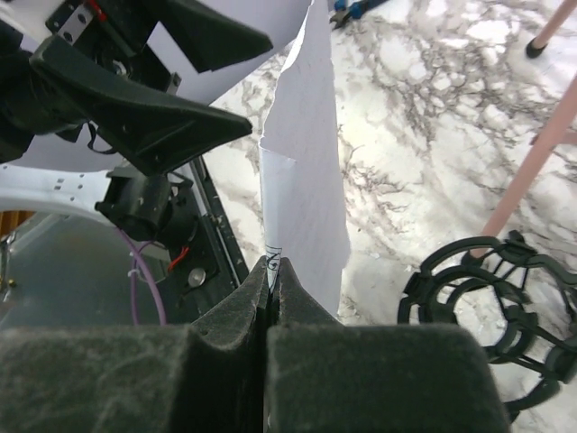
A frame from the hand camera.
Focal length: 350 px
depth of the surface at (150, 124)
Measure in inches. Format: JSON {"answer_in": 9.0}
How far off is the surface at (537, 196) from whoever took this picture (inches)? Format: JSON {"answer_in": 14.4}
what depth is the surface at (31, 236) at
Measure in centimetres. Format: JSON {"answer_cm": 77.0}
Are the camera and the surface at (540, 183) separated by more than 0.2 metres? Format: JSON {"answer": true}
